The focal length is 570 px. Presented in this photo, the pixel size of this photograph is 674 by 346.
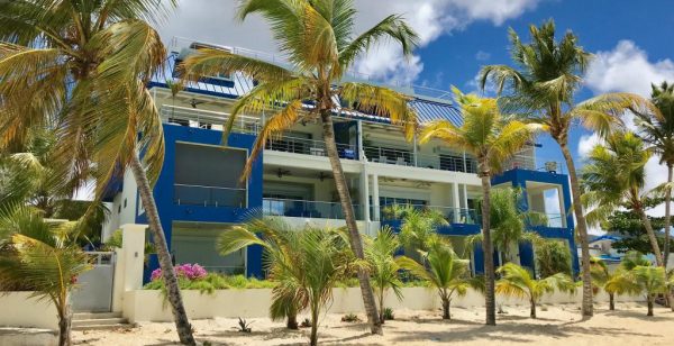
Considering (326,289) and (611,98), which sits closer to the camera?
(326,289)

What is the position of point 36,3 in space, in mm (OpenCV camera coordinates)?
(-5028, -2829, 9500)

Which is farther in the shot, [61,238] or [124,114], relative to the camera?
[61,238]

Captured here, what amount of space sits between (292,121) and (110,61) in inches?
224

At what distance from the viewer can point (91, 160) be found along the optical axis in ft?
27.3

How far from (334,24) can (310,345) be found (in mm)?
6587

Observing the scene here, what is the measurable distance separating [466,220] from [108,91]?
20204mm

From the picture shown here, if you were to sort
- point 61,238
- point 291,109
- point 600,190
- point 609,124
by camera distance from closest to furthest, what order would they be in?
point 61,238
point 291,109
point 609,124
point 600,190

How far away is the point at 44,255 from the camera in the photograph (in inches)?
332

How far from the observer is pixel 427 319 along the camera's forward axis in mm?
15789

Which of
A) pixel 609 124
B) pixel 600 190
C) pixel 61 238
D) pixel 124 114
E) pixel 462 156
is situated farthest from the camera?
pixel 462 156

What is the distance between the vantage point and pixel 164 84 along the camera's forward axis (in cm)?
2294

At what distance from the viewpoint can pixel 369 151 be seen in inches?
1084

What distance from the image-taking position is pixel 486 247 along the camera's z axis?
14203 millimetres

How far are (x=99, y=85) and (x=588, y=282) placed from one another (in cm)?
1471

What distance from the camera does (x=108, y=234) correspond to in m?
26.2

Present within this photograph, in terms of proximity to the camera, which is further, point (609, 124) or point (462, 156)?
point (462, 156)

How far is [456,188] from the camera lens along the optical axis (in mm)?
26922

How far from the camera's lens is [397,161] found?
26.6 meters

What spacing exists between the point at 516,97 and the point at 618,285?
7565 mm

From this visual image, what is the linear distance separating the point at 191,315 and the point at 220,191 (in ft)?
23.8

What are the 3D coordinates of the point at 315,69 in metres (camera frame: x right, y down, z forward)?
(-0.46, -2.17, 11.84)

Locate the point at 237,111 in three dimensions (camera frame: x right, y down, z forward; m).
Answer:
(-2.18, -1.34, 12.44)
